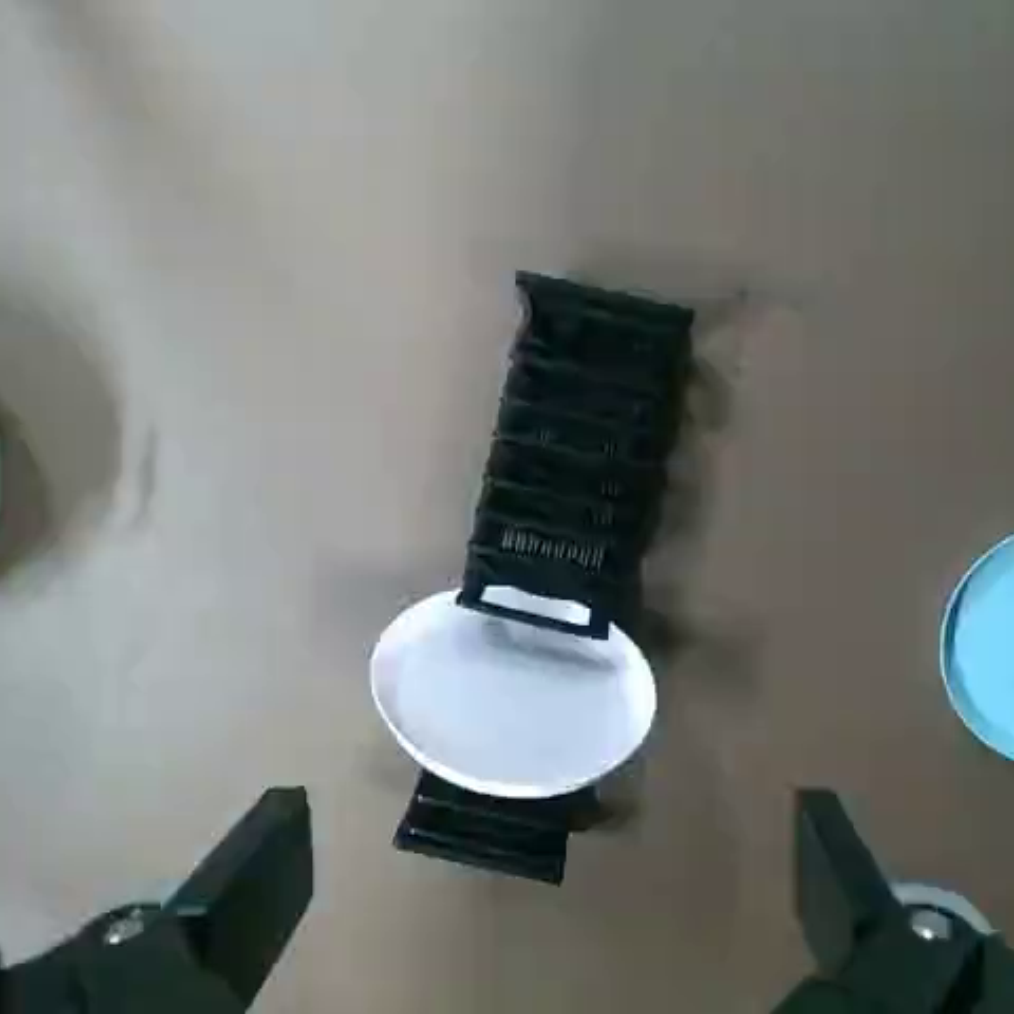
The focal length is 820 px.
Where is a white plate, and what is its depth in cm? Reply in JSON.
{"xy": [508, 708], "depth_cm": 53.3}
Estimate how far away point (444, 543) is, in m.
0.618
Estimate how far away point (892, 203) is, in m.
0.595
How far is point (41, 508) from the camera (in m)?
0.619
